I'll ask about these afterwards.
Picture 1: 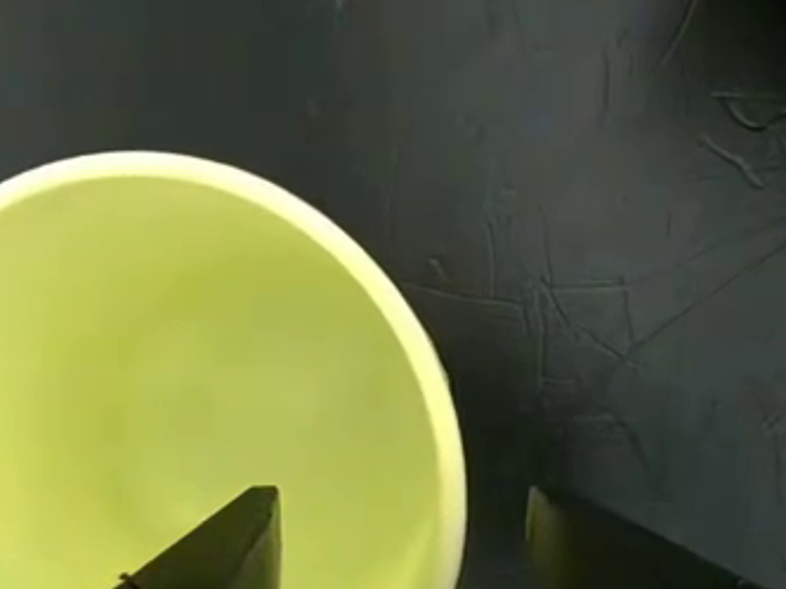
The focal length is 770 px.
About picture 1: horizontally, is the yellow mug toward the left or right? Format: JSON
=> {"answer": "left"}
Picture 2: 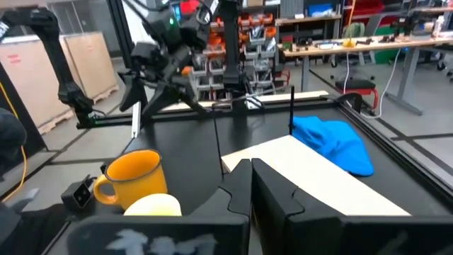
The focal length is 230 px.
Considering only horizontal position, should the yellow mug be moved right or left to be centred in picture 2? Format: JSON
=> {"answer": "right"}
